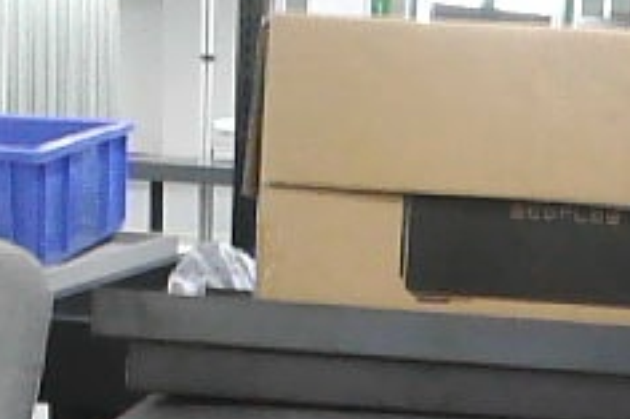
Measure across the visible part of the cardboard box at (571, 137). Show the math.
Actual size: about 21.0 cm
Endpoints: (560, 318), (578, 30)
Apparent size = sqrt((578 - 560)^2 + (318 - 30)^2) = 289 px
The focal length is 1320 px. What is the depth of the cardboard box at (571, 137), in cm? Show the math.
Depth = focal length * actual size / apparent size = 1320 * 21.0 / 289 = 95.9 cm
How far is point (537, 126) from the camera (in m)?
0.924
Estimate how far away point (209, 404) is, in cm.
98.3
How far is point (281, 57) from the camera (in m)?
0.945
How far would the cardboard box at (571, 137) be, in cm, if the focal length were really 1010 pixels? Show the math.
Depth = focal length * actual size / apparent size = 1010 * 21.0 / 289 = 73.4 cm
